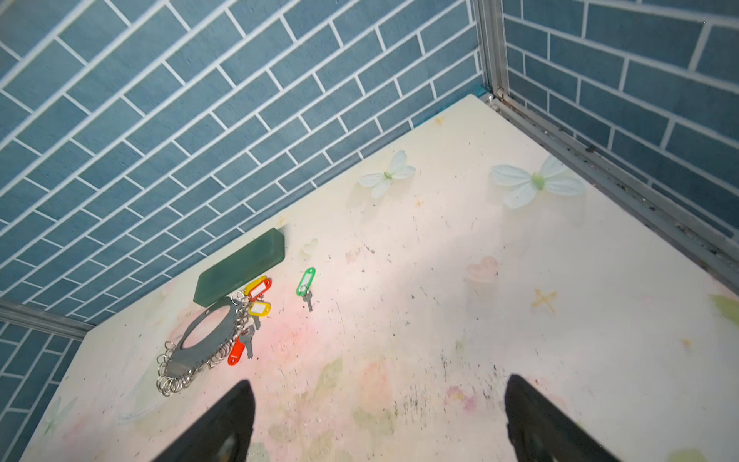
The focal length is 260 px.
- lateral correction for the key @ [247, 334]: left
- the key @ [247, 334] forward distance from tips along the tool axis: 25.7 centimeters
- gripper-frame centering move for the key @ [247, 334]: left: 20.6 centimeters; down: 23.1 centimeters
